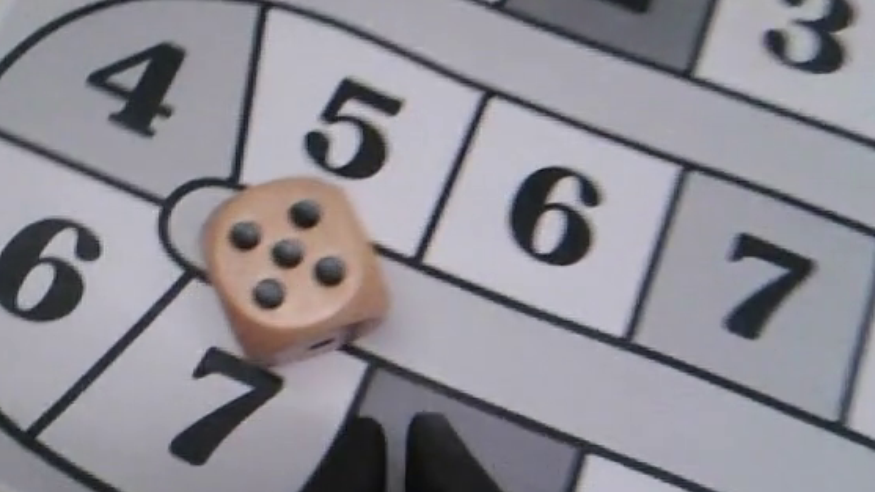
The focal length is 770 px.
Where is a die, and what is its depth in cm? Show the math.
Location: (289, 253)
Edges: (221, 300), (365, 235)
Size in pixels = √((365 - 221)² + (300 - 235)²) = 158 px
Actual size ≈ 2.8 cm
Depth = focal length × actual size / size in pixels = 770 × 2.8 / 158 = 13.6 cm
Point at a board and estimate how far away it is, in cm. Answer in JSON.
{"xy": [600, 154], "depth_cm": 17.4}
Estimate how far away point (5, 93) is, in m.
0.172
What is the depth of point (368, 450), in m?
0.103
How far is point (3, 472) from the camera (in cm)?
15.1
